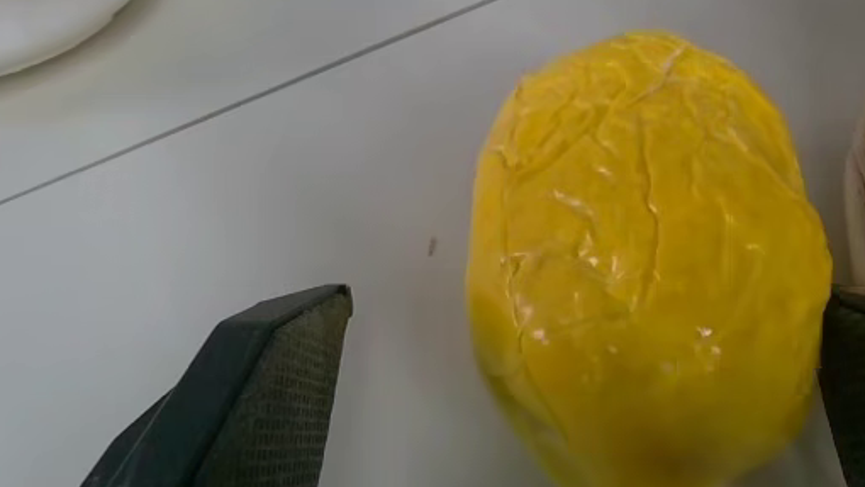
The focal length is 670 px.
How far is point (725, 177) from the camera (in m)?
0.081
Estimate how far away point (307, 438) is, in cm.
8.3
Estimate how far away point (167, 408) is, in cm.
6.5
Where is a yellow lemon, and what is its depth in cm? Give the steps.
Location: (650, 279)
Edge pixels: (474, 342), (820, 221)
Size in the image = sqrt((820 - 474)^2 + (342 - 221)^2) = 367 px
Physical size: about 4.5 cm
Distance = focal length * physical size / size in the image = 670 * 4.5 / 367 = 8.2 cm
